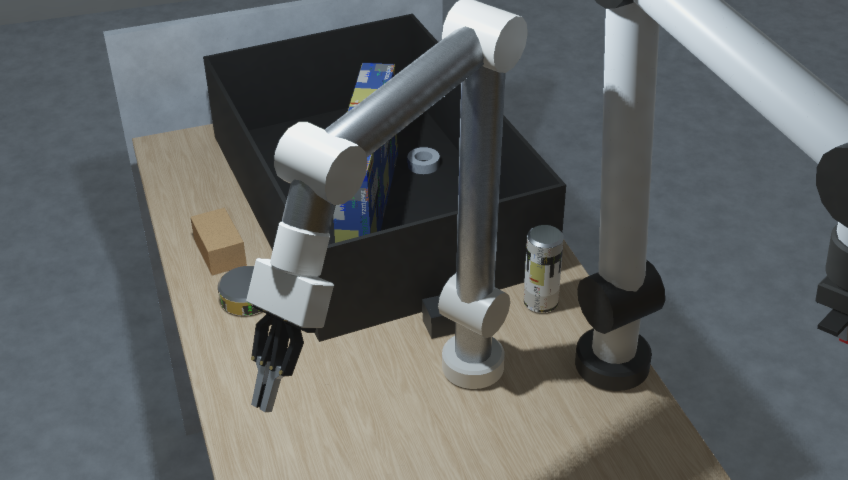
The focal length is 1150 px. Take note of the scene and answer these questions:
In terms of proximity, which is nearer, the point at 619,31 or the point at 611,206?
the point at 619,31

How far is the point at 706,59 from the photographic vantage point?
3.962 ft

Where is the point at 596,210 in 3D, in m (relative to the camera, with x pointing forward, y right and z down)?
(3.456, 0.518, -0.089)

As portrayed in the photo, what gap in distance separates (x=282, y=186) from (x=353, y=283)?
40.6 centimetres

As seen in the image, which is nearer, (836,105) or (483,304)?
(836,105)

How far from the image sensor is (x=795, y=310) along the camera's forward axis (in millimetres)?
3095

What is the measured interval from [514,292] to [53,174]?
229.1cm

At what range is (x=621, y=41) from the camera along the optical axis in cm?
133.4

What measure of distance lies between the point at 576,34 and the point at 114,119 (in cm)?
171.5

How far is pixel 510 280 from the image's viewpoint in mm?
1782

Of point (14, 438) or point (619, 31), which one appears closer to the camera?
point (619, 31)

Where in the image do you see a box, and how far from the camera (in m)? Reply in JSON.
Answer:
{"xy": [218, 241], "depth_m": 1.807}

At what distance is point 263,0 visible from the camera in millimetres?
4568

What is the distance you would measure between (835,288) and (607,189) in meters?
0.38

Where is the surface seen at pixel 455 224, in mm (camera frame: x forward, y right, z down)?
(1668, 46, -22)

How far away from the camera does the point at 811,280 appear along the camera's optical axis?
319.2cm

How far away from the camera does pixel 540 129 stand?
380.9 cm

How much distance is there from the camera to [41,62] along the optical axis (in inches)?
165.24
